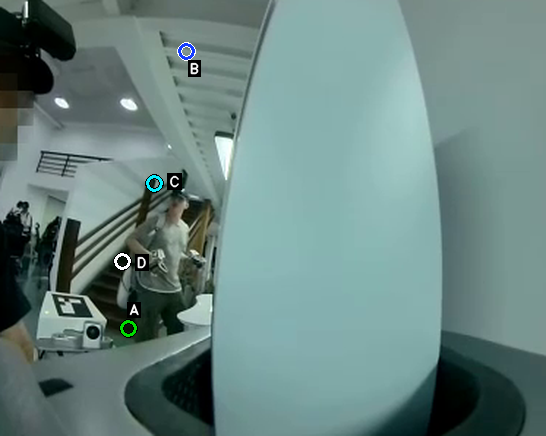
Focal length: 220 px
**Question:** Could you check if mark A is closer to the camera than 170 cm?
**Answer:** no

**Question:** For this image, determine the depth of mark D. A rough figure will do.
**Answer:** Depth: 406 cm.

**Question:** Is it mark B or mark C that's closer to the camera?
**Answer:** Mark B is closest.

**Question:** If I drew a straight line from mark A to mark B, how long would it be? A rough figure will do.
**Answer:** roughly 435 cm

